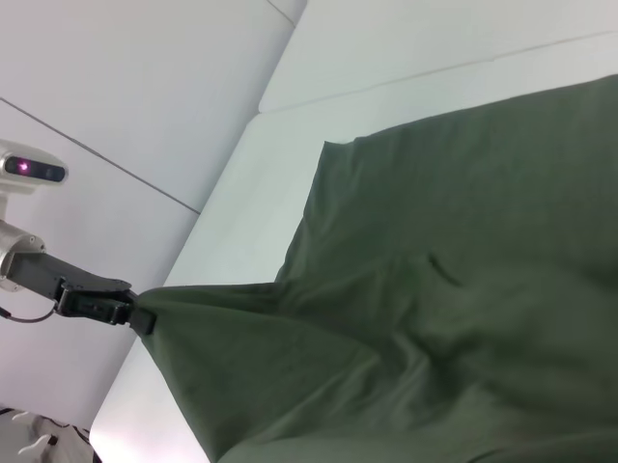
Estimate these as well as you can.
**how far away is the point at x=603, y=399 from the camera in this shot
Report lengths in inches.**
about 13.7 in

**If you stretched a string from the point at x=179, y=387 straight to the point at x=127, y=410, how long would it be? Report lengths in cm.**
about 37.4 cm

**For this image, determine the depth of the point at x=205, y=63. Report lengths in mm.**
about 1001 mm

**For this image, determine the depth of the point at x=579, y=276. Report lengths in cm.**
about 39.8 cm

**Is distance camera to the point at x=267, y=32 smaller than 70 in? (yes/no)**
yes

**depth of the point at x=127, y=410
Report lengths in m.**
about 0.839 m

